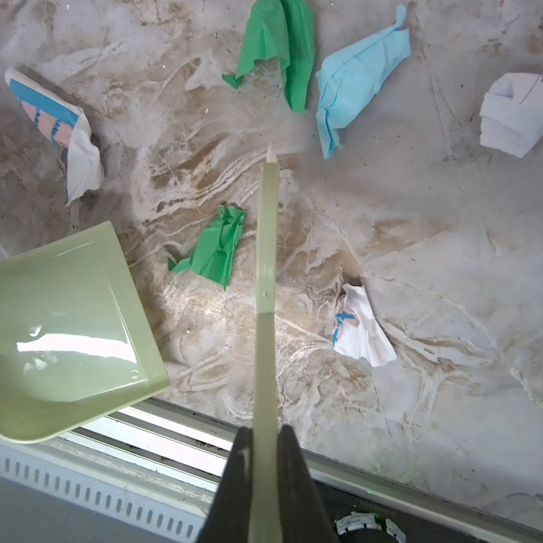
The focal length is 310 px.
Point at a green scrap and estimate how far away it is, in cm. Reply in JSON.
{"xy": [279, 29], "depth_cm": 18.6}
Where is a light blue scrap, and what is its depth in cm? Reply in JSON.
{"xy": [358, 69], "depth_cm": 18.4}
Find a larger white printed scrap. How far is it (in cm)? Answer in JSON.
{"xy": [526, 100], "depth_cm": 18.1}
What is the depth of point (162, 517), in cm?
30.5
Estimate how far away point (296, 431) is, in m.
0.271
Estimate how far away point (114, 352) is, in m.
0.235
